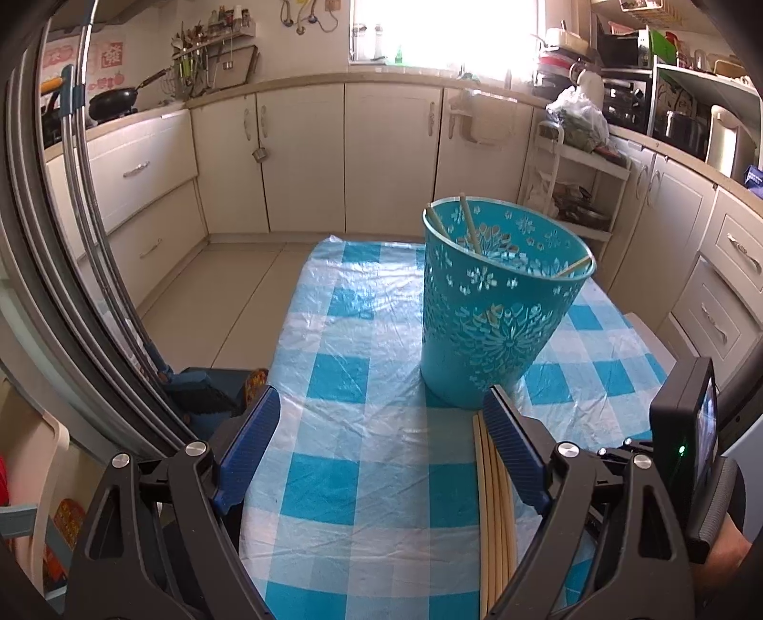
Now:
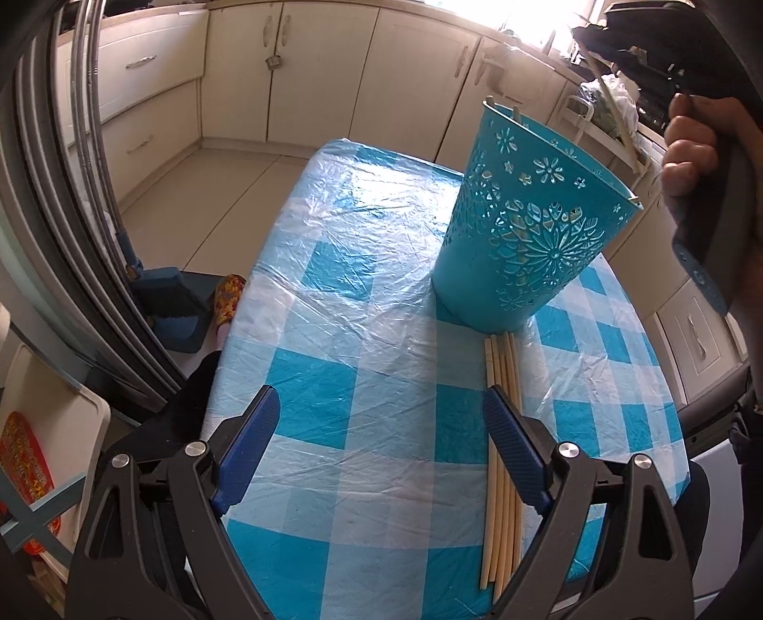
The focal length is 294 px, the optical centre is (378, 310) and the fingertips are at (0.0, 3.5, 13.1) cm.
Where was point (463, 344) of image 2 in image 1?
[452, 425]
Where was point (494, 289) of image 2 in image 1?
[468, 377]
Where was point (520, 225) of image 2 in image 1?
[470, 327]
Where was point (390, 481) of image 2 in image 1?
[393, 546]
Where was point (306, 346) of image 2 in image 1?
[316, 449]
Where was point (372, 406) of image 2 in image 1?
[373, 490]
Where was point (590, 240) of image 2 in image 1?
[539, 322]
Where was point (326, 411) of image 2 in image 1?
[337, 498]
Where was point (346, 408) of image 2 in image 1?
[353, 494]
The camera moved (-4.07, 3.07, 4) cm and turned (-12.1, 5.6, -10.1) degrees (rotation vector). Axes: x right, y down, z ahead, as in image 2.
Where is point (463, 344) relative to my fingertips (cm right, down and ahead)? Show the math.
Match in image 1: (452, 425)
Lens distortion: small
Without the rotation = (452, 425) rotated by (12.1, -5.6, 10.1) degrees = (404, 365)
Disparity in x = 404 - 463 = -59 px
Pixels from centre = 404 - 378 = 26 px
Depth = (focal length * move right - pixels from centre * move ahead) / disparity = (294 * (-4.07) - 26 * 4) / (-59) = (-1196.58 - 104) / (-59) = -1300.58 / (-59) = 22.0 cm
Right of the camera ≈ 6.6 cm
Down from the camera ≈ 2.6 cm
Offset = (right, down, depth) - fingertips = (6.6, 2.6, 22.0) - (0.0, 3.5, 13.1) = (6.6, -0.9, 8.9) cm
Between the fingers? no
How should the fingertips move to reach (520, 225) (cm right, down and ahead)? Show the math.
Match in image 1: (470, 327)
Lens distortion: too large to triangulate
Depth by eye ≈ 15.7 cm
Right of the camera ≈ 8.5 cm
Down from the camera ≈ -5.1 cm
Offset = (right, down, depth) - fingertips = (8.5, -5.1, 15.7) - (0.0, 3.5, 13.1) = (8.5, -8.6, 2.6) cm
Between the fingers? no
